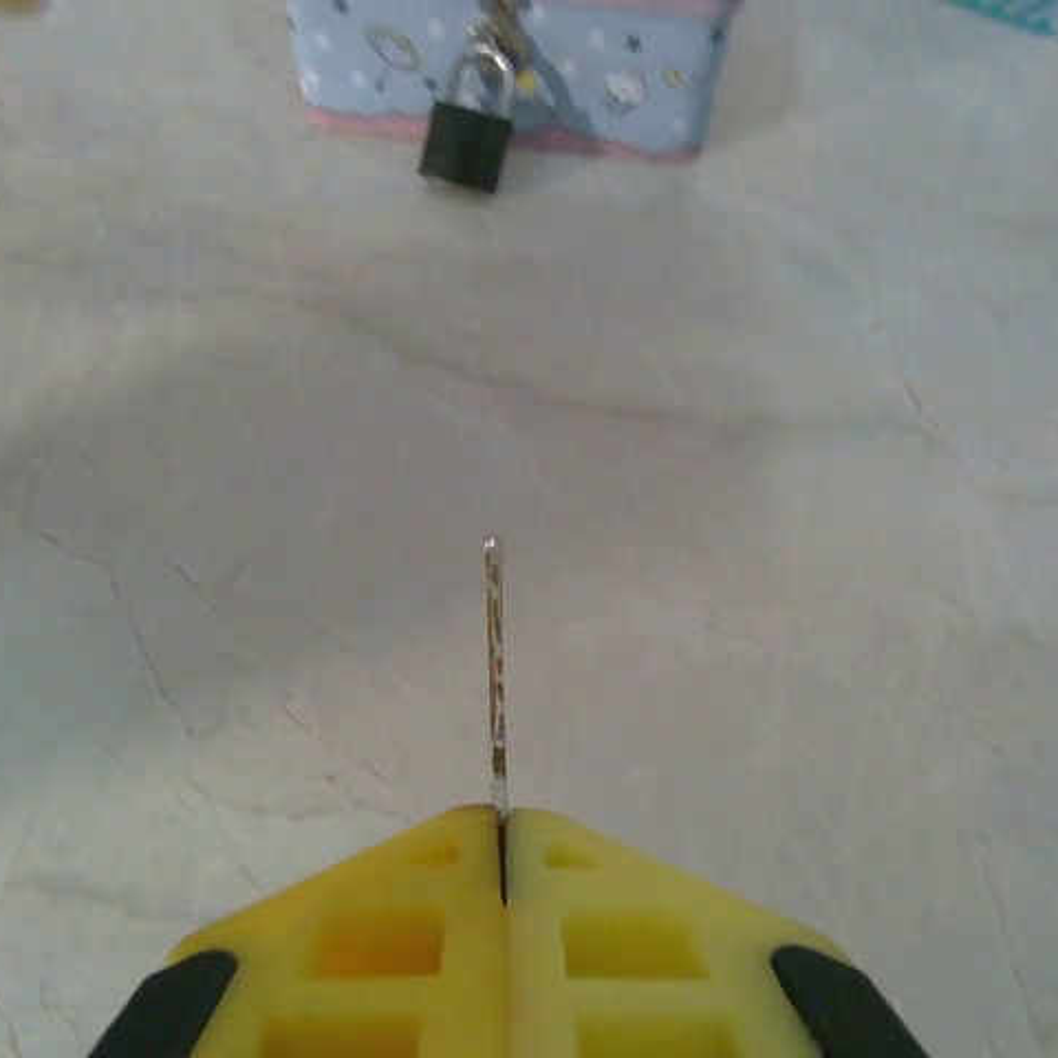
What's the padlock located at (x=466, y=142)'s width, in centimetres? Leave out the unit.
3
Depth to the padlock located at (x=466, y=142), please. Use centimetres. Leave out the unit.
33
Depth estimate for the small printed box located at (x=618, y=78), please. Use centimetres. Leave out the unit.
33
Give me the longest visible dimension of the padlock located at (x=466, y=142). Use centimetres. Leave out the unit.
5
